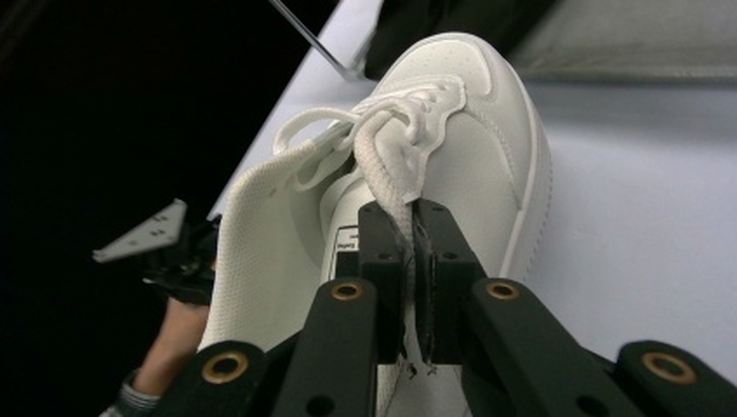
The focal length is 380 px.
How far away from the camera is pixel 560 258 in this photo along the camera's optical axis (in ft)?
0.77

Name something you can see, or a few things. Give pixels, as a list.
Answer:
- laces (348,148)

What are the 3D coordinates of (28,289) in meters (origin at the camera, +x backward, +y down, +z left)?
(-1.011, 0.219, 0.914)

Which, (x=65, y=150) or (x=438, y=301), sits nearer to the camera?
(x=438, y=301)

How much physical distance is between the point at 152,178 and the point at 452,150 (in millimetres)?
1218

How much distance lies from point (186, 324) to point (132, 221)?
91.5 centimetres

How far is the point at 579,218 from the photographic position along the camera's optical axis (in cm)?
23.9

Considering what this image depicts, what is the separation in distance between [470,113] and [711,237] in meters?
0.14

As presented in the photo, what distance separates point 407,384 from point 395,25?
419 mm

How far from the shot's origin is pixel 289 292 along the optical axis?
0.514 feet

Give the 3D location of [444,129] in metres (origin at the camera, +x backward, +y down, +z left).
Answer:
(-0.166, -0.035, -0.034)

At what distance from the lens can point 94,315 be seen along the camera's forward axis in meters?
1.12

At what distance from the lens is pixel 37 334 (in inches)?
40.98

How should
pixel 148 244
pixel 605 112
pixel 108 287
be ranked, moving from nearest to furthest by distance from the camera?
pixel 605 112 → pixel 148 244 → pixel 108 287

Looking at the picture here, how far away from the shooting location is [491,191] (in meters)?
0.17

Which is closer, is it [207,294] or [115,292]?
[207,294]

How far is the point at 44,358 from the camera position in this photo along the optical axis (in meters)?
1.06

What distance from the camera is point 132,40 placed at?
1.02 metres
